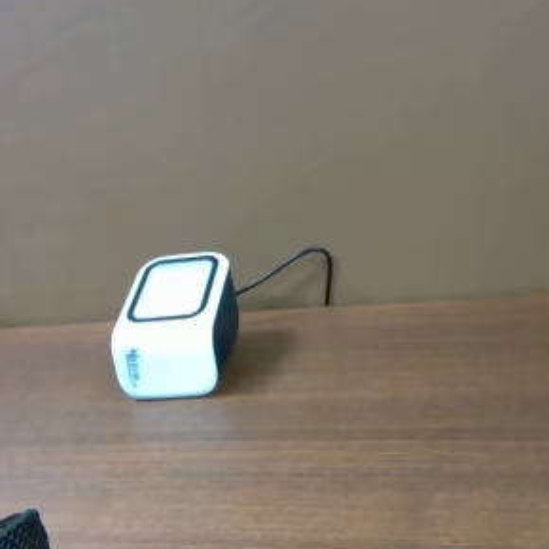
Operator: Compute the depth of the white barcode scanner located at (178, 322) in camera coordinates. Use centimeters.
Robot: 50.4
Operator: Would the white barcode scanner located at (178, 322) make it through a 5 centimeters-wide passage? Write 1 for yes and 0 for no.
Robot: 0
